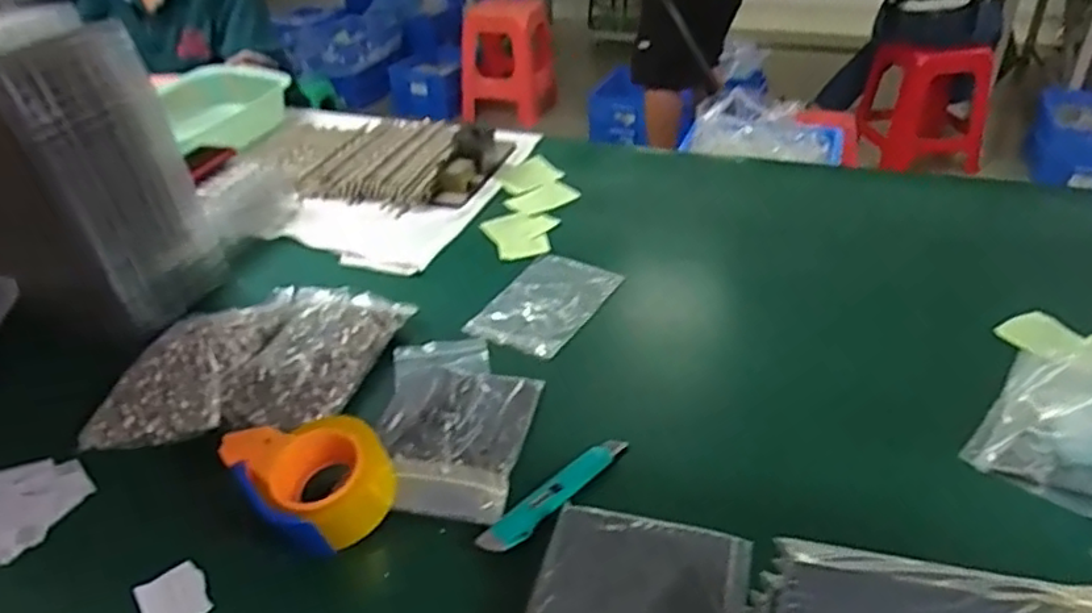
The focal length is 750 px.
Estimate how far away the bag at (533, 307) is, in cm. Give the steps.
Opposite edges: (462, 329), (624, 277)
True span parallel to the image plane ~ 20.2 cm
Apparent span = sqrt((624 - 462)**2 + (329 - 277)**2) = 170 px
Depth = focal length * true span / apparent span = 750 * 20.2 / 170 = 89.1 cm
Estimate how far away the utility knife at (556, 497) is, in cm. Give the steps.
Opposite edges: (485, 550), (619, 440)
True span parallel to the image plane ~ 14.9 cm
Apparent span = sqrt((619 - 485)**2 + (550 - 440)**2) = 173 px
Depth = focal length * true span / apparent span = 750 * 14.9 / 173 = 64.6 cm
